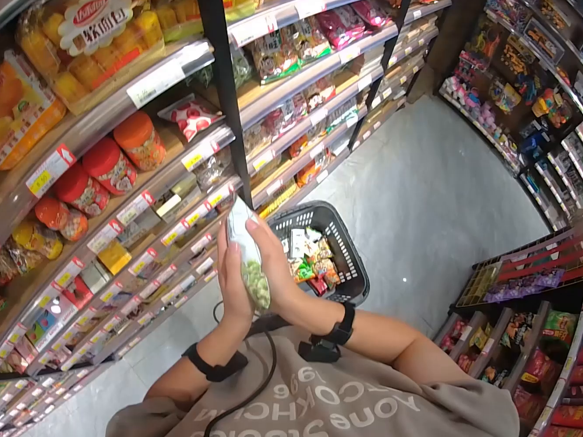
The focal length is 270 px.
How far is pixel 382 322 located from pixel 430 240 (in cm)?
162.9

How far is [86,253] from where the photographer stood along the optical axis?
2.093 feet

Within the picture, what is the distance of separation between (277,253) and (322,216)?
3.320 feet

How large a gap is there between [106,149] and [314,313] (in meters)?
0.485

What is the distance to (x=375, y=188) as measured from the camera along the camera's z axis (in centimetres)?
186.9

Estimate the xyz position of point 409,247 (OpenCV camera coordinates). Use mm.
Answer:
(813, 194, 1725)

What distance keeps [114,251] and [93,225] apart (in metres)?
0.201

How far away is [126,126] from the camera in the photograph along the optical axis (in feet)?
1.430

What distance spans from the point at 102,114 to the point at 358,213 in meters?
1.646

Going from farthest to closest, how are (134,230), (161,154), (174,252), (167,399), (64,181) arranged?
(174,252) → (134,230) → (161,154) → (64,181) → (167,399)

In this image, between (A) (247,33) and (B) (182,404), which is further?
(A) (247,33)

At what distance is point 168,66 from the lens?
1.152ft

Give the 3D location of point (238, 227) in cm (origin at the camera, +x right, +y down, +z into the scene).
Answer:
(-7.6, 1.3, 38.5)

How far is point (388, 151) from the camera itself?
1.990m

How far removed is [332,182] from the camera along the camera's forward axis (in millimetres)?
1810

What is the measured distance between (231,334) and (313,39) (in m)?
0.778

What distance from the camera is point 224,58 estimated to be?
427 mm

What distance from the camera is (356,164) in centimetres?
192.4

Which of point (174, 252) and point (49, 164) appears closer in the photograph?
point (49, 164)

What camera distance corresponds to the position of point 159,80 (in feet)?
1.155

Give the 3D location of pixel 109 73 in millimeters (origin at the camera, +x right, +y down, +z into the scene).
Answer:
(-260, -219, 288)

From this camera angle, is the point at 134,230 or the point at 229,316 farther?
the point at 134,230

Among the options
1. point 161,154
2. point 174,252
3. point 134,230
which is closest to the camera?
point 161,154
